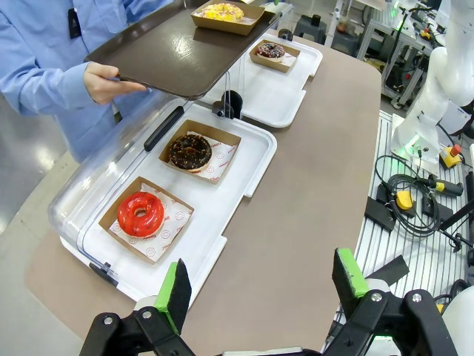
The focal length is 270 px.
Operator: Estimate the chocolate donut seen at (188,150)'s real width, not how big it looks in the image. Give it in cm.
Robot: 9.5
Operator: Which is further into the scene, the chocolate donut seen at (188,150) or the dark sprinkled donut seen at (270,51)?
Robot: dark sprinkled donut
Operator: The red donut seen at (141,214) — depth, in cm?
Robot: 49.1
